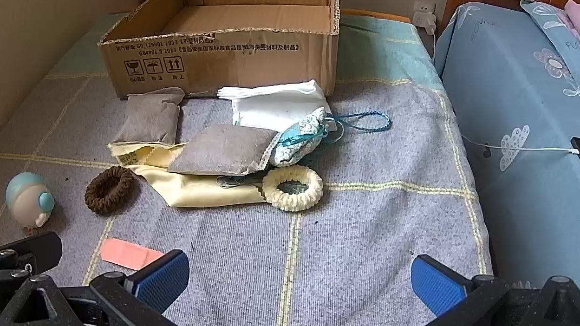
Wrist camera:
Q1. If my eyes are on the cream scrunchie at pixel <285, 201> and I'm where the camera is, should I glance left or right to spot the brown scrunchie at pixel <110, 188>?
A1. Left

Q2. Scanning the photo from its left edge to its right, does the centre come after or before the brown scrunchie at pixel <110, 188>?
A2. After

